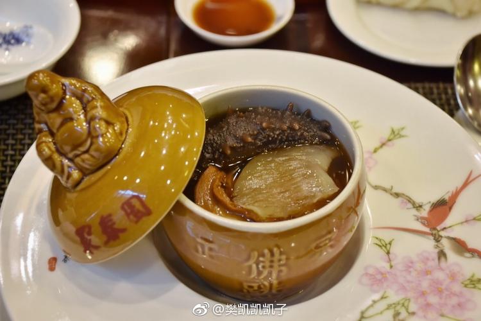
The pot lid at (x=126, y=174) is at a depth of 33 cm.
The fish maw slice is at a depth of 36 cm.
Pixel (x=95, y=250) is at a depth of 34 cm.
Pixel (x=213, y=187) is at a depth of 36 cm.
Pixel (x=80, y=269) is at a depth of 36 cm.
